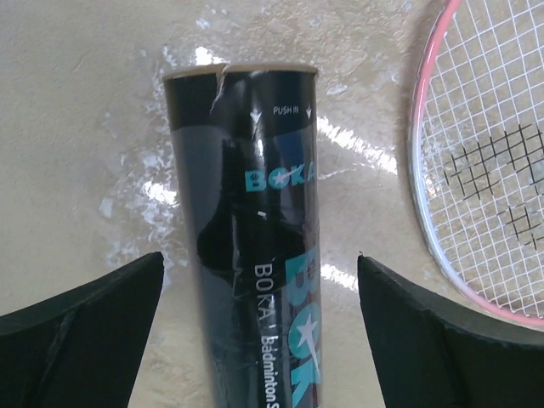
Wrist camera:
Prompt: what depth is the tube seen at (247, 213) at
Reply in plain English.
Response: About 13.1 centimeters.

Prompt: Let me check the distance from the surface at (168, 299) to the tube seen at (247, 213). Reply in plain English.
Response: Around 11.3 centimeters.

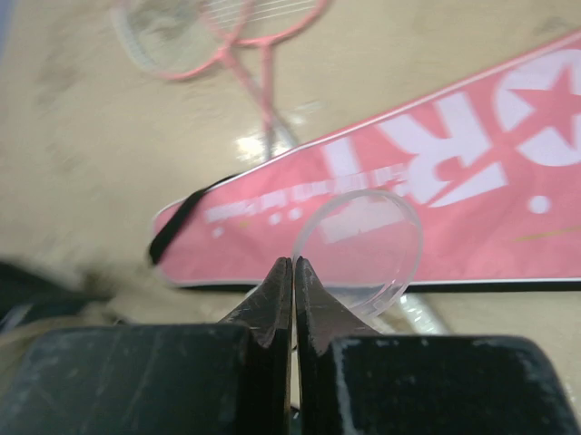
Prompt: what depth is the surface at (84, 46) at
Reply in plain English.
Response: About 52.6 centimeters.

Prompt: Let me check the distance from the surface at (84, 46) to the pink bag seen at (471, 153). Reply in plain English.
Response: Around 55.5 centimeters.

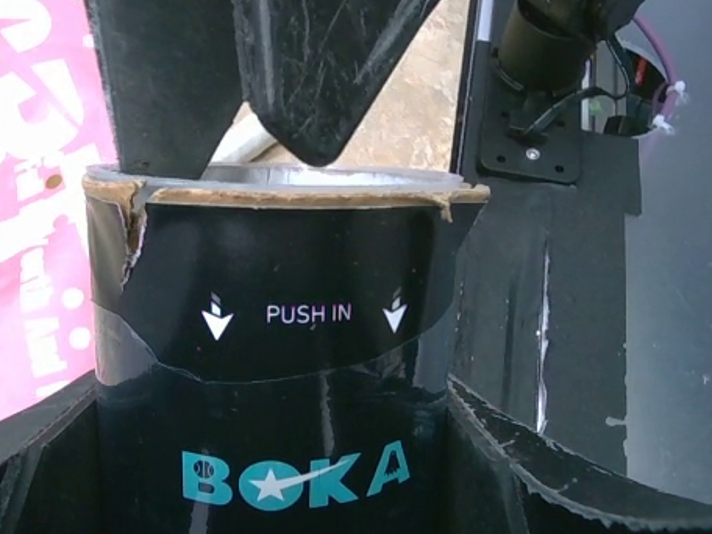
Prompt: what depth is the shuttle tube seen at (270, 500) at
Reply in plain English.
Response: About 8.9 centimeters.

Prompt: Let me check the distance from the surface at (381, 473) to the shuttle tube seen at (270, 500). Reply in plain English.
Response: Around 1.8 centimeters.

